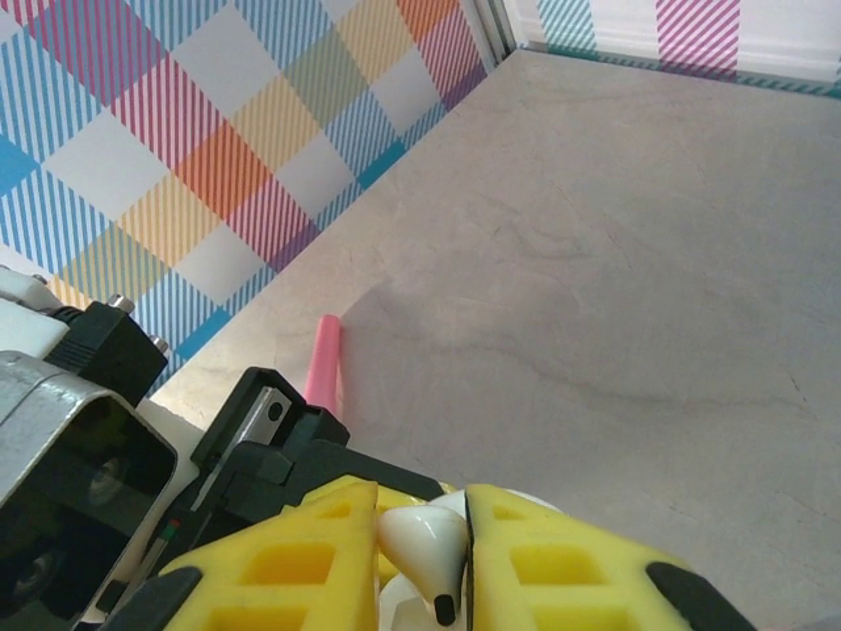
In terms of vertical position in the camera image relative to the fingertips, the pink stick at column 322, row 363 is further up.
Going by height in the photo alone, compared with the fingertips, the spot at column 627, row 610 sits lower.
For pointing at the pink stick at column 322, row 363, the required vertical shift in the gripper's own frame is down.
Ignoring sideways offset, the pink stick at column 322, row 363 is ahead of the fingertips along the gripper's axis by 0.365 meters.
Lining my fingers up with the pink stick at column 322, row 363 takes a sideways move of 0.093 meters to the left.
